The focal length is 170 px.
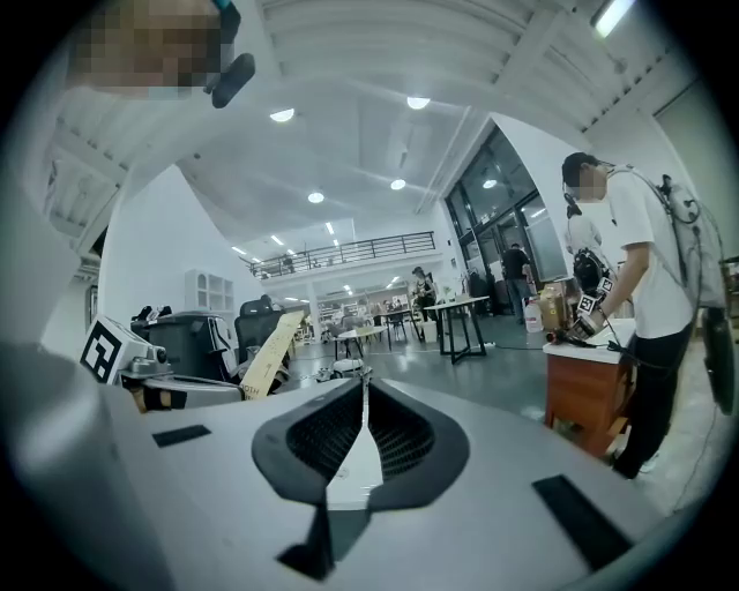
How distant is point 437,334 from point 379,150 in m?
5.282

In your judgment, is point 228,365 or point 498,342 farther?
point 498,342

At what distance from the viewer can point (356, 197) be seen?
612.2cm

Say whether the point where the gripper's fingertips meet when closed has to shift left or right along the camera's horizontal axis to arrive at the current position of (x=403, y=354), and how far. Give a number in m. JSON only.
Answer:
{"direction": "right", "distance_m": 0.651}

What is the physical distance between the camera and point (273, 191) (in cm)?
495.4

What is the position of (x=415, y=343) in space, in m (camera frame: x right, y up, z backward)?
(1.033, -1.087, -3.621)

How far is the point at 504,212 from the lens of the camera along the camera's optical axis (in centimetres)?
341.4

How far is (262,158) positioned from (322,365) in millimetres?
5670

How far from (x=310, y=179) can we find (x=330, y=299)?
4.347 m

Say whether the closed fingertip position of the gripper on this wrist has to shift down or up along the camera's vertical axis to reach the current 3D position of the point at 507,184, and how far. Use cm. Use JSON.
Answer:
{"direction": "up", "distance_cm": 269.6}

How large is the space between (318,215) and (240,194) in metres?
2.964

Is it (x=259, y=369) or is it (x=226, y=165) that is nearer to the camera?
(x=259, y=369)

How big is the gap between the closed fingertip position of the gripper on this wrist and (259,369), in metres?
0.160

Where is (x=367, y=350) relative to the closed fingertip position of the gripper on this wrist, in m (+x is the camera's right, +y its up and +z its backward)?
(0.018, -1.234, -3.707)

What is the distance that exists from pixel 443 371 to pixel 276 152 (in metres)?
6.257

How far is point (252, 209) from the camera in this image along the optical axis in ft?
17.550

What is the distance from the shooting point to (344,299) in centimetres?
666.9

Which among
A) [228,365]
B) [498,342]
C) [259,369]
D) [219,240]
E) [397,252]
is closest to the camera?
[259,369]

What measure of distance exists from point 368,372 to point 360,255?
524.9 cm

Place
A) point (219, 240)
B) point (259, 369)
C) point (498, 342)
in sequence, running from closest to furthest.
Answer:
point (259, 369), point (498, 342), point (219, 240)

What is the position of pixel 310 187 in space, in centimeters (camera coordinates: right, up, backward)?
(-194.4, 359.6, -525.7)

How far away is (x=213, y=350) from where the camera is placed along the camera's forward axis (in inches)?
47.84

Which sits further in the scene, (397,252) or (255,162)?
(397,252)

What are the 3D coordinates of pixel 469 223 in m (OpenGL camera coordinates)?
(3.287, 2.252, -4.939)

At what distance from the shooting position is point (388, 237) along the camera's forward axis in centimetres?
696.0

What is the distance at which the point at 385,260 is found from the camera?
261.05 inches

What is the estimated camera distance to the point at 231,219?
5443 mm
